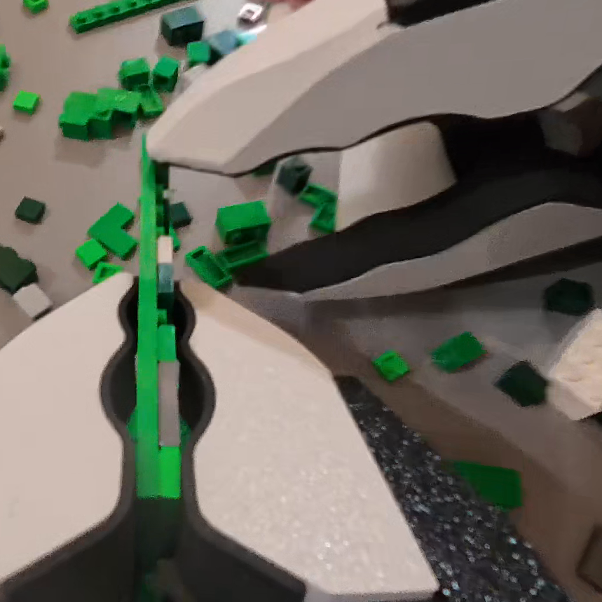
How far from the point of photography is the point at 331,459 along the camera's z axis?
83mm

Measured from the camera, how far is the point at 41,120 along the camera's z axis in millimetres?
199

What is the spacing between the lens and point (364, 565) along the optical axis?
0.07m

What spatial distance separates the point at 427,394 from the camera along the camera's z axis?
0.611ft

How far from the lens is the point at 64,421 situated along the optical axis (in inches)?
3.09

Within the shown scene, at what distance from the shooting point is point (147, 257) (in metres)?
0.11
